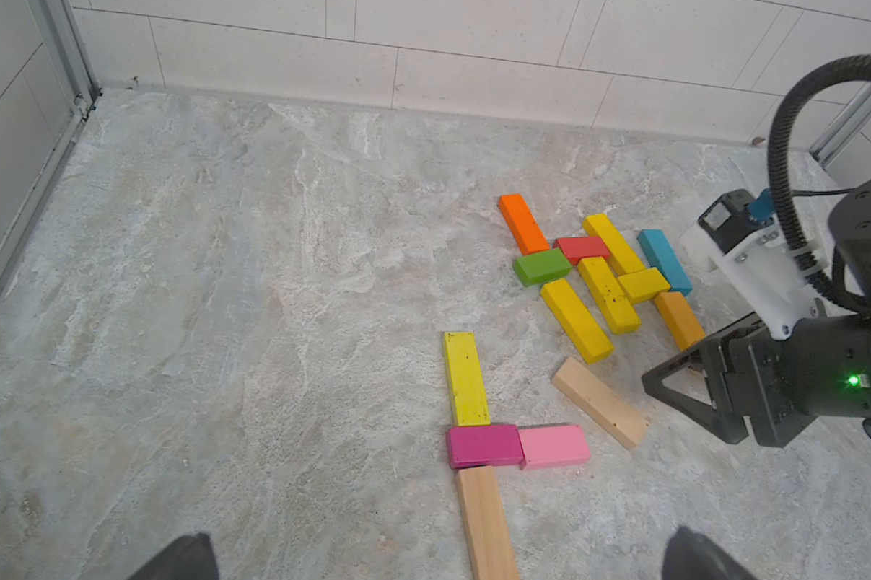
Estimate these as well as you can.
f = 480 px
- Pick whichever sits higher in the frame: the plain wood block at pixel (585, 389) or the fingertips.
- the plain wood block at pixel (585, 389)
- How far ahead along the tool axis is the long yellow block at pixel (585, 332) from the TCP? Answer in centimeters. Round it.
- 34 centimeters
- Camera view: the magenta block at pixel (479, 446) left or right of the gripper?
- right
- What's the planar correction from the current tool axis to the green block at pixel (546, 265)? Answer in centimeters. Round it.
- right 11 centimeters, down 14 centimeters
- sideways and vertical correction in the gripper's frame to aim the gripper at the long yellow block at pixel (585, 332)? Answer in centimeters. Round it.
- right 14 centimeters, down 17 centimeters
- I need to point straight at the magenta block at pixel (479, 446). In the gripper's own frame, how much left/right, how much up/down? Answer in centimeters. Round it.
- right 3 centimeters, down 20 centimeters
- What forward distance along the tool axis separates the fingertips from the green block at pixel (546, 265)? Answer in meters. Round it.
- 0.40 meters
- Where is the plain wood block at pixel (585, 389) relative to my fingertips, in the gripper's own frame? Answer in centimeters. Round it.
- right 13 centimeters, down 20 centimeters, forward 28 centimeters
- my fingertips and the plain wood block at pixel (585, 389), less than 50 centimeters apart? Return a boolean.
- true
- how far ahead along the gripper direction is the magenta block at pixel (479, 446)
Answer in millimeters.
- 227 millimeters
